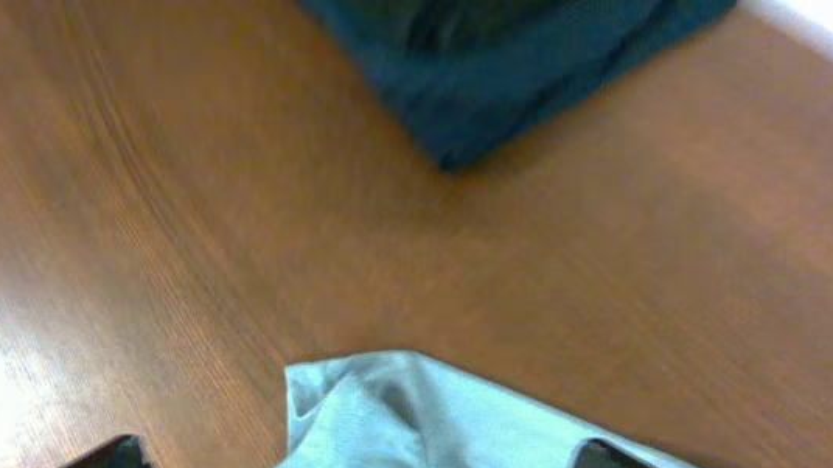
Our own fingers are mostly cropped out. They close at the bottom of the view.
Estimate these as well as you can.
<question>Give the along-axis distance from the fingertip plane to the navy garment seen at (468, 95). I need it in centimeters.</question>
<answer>25.9 cm</answer>
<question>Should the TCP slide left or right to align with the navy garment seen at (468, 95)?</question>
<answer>Right</answer>
